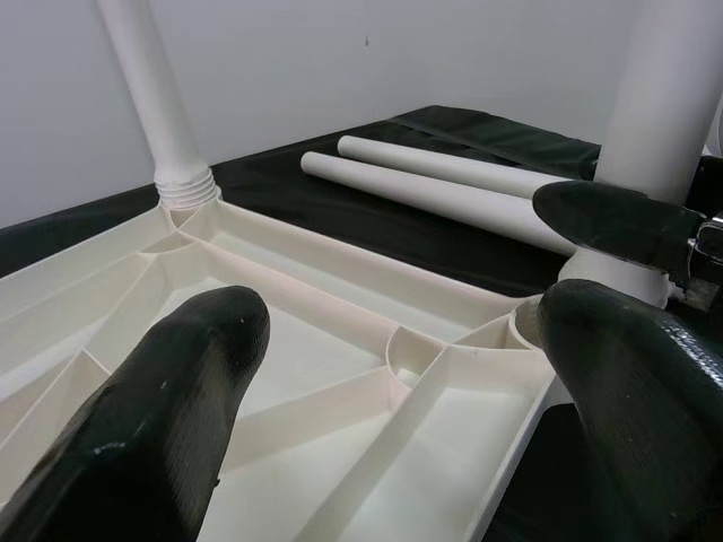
What's the z-distance of point [595, 333] from the camera?
8.2 cm.
Determine whether point [478, 186] or point [480, 382] is closer to the camera.
Point [480, 382].
How far into the scene is point [236, 329], counting from the camera?
8.5 cm.
Please tell me whether point [165, 331] or point [141, 253] is farther from the camera.
Point [141, 253].
How far is point [364, 311] from me, looking through this camera?
26.8 cm.
How far are point [595, 333] and point [478, 186] from each other?
37.4 cm.
